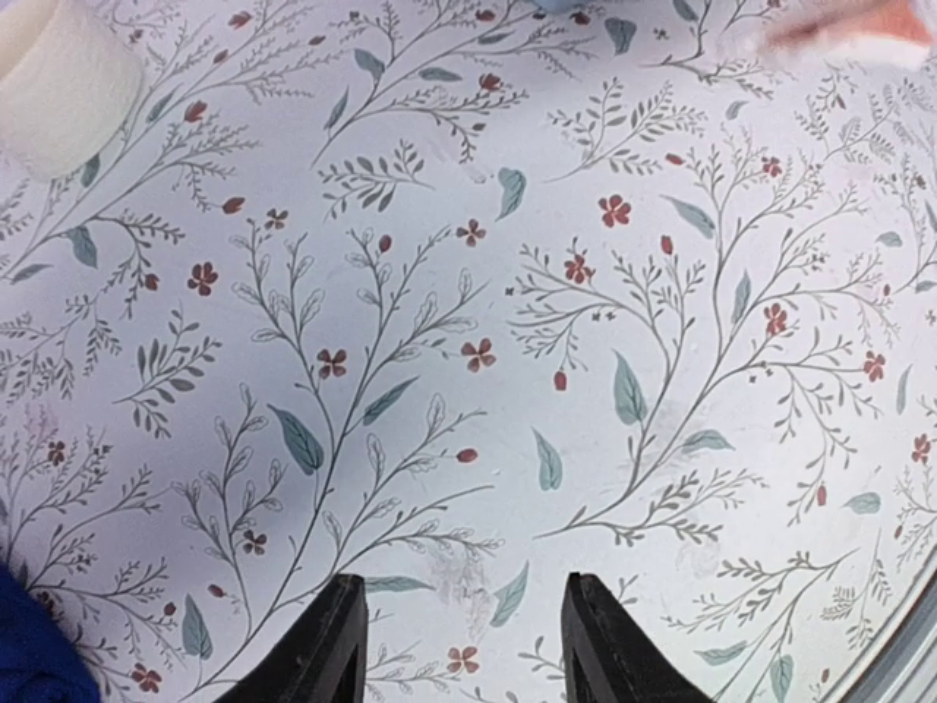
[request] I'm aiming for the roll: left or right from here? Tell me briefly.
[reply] Pretty sure it's left.
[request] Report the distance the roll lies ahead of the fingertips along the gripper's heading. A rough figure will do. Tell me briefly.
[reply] That'd be 6 inches.
